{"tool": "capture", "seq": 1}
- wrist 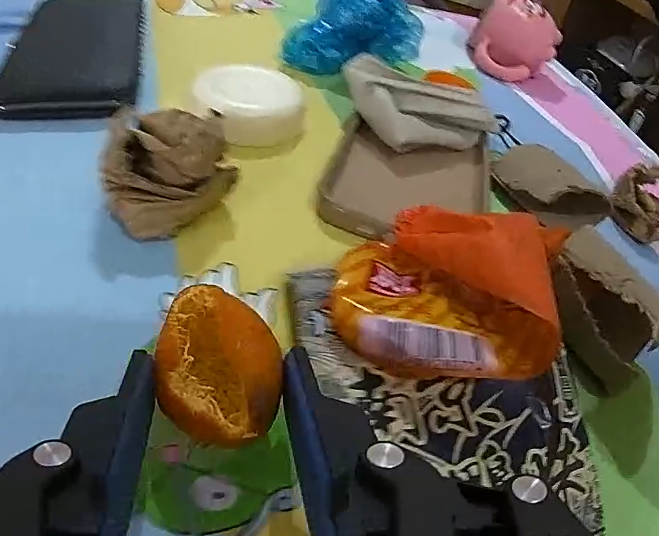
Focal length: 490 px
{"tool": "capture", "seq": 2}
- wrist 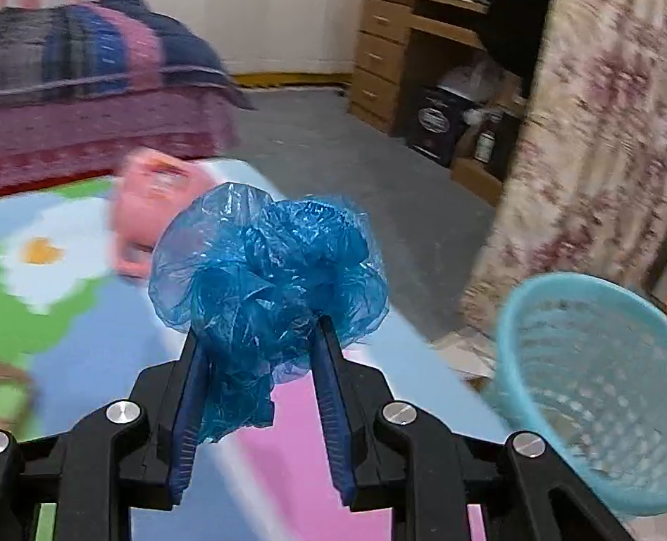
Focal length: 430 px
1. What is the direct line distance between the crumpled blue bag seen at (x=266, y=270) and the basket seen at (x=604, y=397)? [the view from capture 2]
0.471 m
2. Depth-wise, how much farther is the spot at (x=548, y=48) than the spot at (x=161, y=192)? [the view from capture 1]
0.215 m
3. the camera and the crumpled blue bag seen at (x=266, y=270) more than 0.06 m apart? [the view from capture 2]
yes
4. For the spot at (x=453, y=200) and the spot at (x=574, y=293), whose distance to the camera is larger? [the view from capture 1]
the spot at (x=453, y=200)
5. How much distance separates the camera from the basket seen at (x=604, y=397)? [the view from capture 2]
0.411 m
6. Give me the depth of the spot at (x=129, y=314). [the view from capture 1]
0.145 m
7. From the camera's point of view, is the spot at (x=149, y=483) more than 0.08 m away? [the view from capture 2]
no
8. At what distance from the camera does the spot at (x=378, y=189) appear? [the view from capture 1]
0.217 m
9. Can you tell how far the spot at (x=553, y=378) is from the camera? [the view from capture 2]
0.443 m
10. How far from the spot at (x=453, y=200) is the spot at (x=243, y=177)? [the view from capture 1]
0.098 m
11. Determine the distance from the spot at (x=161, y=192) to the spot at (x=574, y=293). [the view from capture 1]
0.152 m
